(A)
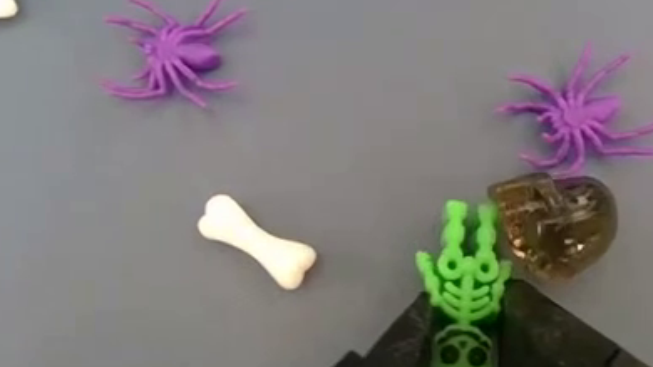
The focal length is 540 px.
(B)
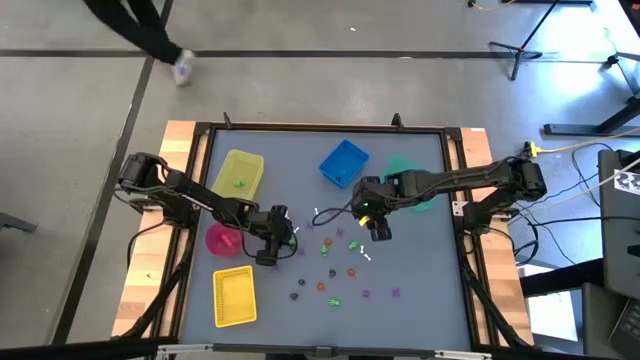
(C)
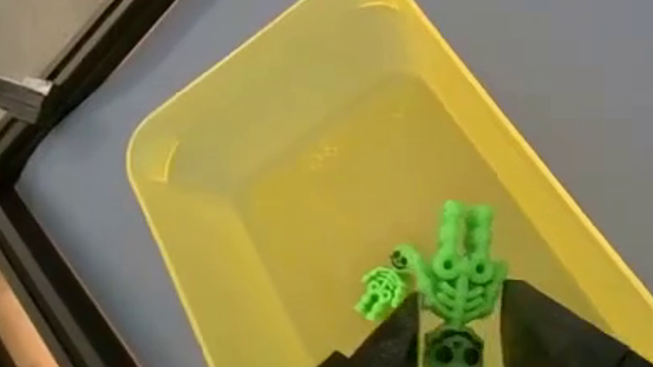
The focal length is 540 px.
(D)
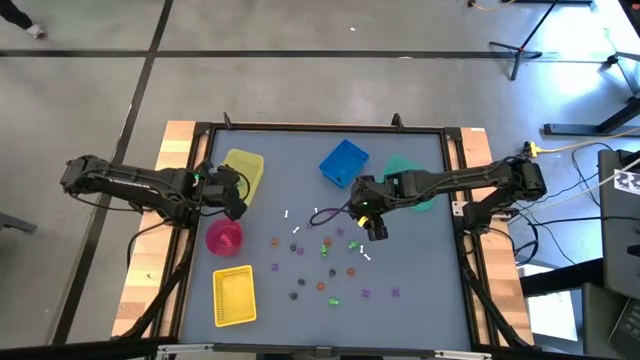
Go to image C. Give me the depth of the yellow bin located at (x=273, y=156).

Approx. 27.0 centimetres.

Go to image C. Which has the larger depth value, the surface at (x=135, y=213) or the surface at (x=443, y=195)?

The surface at (x=135, y=213).

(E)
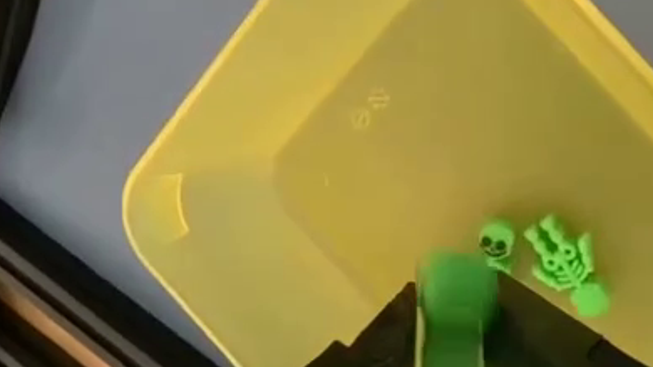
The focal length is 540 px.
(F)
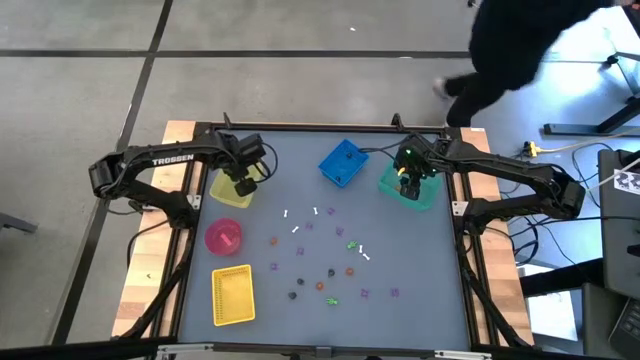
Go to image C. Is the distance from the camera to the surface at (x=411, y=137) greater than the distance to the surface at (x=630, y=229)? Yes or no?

Yes.

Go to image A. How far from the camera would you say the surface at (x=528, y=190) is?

Approx. 10.0 centimetres.

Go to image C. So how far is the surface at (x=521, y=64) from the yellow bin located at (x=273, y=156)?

Approx. 12.4 centimetres.

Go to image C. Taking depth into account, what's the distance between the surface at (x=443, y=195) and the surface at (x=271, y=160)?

Approx. 8.7 centimetres.

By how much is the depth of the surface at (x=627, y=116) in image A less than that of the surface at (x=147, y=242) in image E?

5.0 centimetres.

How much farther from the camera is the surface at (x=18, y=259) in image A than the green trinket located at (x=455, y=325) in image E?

3.6 centimetres.

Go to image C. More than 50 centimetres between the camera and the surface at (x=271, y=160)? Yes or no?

No.

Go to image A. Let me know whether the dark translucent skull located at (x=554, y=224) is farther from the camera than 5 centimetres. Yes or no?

Yes.

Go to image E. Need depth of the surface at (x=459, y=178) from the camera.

Approx. 17.9 centimetres.

